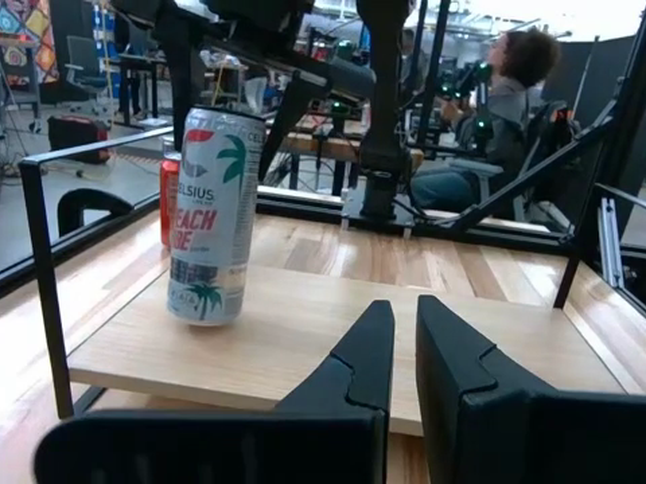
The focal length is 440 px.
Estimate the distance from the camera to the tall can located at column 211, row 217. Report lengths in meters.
Around 0.305 m.
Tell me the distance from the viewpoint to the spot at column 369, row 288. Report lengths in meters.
Around 0.445 m.
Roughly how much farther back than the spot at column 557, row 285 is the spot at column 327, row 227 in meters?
Around 0.140 m.
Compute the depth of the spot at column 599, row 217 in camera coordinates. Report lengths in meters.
Around 0.695 m.
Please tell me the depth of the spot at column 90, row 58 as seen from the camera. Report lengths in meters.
Around 4.387 m.
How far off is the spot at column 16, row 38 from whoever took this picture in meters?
Around 4.091 m.
